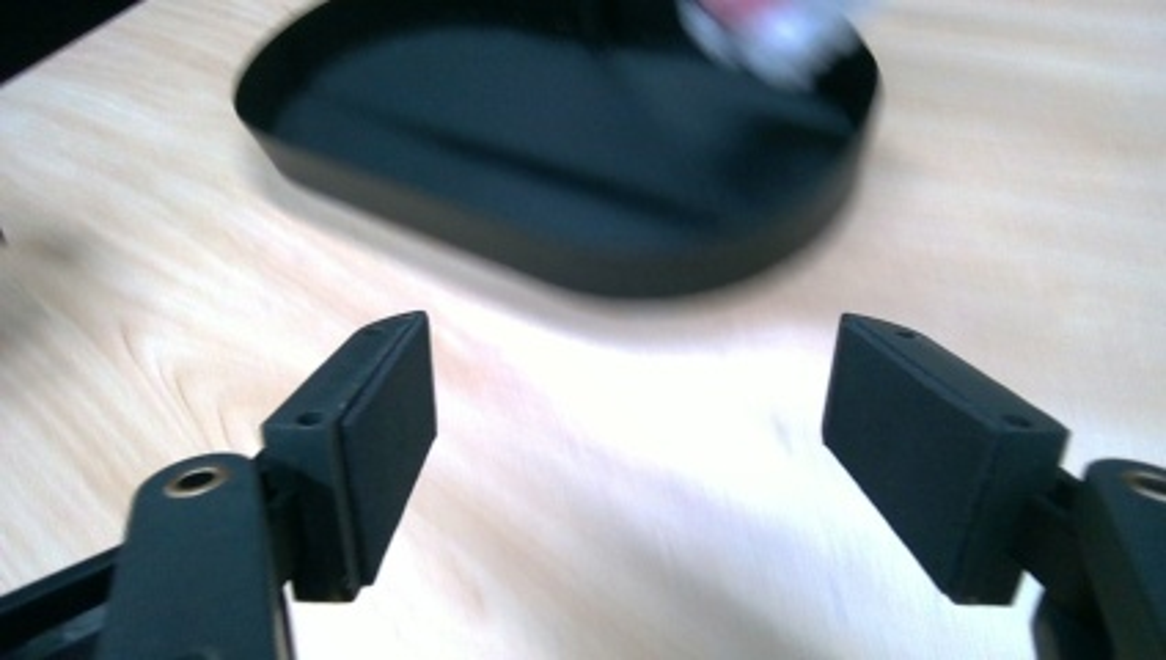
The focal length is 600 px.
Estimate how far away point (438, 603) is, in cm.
15.6
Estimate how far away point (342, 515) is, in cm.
7.0
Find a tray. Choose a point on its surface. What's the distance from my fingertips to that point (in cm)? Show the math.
Where the fingertips would meet: at (629, 364), depth: about 11.2 cm
Tray: at (620, 254), depth: about 17.7 cm
Ahead = object depth - fingertip depth = 17.7 - 11.2 = 6.5 cm
Right of the fingertips: about 0.2 cm
Down from the fingertips: about -2.9 cm
Straight-line distance = sqrt(ahead^2 + right^2 + down^2) = sqrt(6.5^2 + 0.2^2 + (-2.9)^2) = 7.1 cm
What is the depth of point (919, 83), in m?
0.241
